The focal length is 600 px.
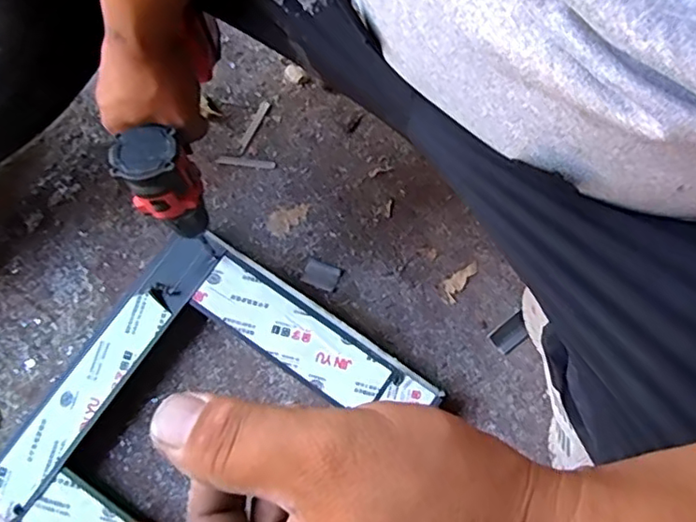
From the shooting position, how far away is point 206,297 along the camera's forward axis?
712mm

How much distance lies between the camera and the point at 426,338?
730 millimetres

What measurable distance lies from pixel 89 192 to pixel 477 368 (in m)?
0.53

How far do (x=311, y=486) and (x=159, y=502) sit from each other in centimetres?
60.9

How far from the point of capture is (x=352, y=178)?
0.78m

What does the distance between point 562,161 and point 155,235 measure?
58.2cm

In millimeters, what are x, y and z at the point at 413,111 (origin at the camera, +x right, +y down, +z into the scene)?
(42, -94, 375)

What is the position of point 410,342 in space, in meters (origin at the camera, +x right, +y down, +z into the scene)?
(0.076, 0.100, 0.727)

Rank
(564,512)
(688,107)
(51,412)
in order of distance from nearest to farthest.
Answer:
1. (564,512)
2. (688,107)
3. (51,412)

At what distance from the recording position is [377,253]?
2.472 feet

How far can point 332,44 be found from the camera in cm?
41.9

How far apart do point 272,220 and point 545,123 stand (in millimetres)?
518

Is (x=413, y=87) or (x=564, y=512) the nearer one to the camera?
(x=564, y=512)

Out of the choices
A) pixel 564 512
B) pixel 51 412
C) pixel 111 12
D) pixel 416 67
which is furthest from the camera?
pixel 51 412

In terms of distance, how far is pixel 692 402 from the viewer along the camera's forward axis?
0.26 metres

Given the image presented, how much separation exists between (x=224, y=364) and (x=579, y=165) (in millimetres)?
534

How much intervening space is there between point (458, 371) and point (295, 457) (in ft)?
1.90

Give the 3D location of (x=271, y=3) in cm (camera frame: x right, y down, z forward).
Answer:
(-5.6, -19.0, 44.5)

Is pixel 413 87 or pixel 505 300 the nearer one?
pixel 413 87

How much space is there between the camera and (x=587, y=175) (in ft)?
0.97

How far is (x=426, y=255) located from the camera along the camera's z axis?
0.75 meters

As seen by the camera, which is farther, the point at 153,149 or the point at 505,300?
the point at 505,300

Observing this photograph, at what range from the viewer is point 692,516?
157 mm
